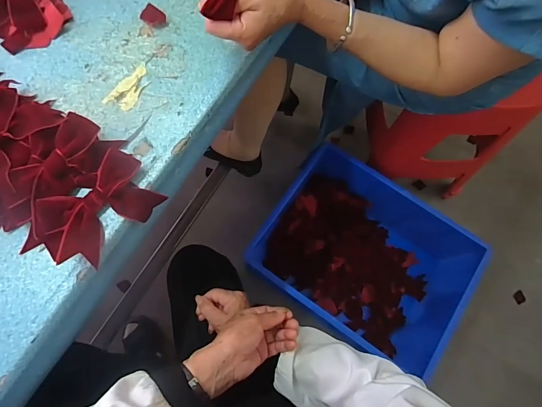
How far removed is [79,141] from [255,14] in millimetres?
242

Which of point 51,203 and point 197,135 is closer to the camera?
point 51,203

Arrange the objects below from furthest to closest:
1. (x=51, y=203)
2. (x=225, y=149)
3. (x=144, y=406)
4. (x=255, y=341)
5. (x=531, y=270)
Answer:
(x=531, y=270) > (x=225, y=149) > (x=255, y=341) > (x=51, y=203) > (x=144, y=406)

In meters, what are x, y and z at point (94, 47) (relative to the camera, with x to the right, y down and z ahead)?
(-0.236, -0.208, 0.446)

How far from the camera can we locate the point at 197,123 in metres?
0.427

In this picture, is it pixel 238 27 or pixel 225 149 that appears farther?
pixel 225 149

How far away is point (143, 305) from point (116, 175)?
2.306ft

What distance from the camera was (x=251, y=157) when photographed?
38.09 inches

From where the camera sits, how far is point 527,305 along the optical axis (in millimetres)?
1069

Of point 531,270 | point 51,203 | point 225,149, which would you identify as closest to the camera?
point 51,203

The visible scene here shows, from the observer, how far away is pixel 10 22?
436 mm

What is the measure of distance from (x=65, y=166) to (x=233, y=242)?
71.7 centimetres

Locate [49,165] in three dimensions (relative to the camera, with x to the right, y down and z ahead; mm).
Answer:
(-243, -41, 363)

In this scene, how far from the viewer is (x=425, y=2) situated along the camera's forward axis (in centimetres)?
42.7

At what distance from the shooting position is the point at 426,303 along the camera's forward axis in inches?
40.50

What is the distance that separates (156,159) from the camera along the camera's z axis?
0.406m

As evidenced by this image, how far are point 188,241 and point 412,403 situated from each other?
0.803 meters

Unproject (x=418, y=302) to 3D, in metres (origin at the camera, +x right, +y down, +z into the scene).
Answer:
(0.445, 0.302, 1.049)

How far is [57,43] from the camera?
1.461ft

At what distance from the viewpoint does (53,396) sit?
566 millimetres

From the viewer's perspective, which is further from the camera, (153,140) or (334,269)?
(334,269)

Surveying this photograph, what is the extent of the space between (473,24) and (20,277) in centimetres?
56.9

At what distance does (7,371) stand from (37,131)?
253 mm
